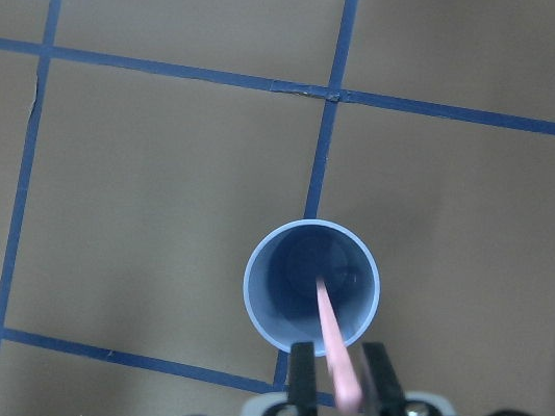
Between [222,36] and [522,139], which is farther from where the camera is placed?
[222,36]

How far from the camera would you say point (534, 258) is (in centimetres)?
36.0

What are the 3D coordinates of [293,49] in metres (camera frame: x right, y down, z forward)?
(0.013, -0.128, 0.384)

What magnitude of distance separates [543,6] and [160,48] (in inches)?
12.03

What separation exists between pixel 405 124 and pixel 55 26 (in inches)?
11.92

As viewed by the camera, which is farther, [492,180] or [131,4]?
[131,4]

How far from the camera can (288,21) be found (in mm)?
385

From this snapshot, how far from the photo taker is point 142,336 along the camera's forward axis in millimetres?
402

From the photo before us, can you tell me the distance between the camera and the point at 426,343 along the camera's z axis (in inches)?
14.62

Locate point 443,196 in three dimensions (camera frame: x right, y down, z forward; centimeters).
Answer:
(12.9, -0.9, 36.9)

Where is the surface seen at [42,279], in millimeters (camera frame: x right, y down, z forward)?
(-196, 59, 414)

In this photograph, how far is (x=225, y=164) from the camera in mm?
392

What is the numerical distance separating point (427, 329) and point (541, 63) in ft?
0.736

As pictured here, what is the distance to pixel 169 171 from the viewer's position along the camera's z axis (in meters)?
0.399

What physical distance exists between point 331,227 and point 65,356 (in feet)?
0.884

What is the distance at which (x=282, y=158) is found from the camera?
38.6 cm

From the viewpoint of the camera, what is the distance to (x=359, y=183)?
0.378 metres

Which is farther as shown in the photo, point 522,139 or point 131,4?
point 131,4

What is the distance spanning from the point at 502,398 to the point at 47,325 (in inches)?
14.58

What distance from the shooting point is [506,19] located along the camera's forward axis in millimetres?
361

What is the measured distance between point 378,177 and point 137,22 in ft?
0.774
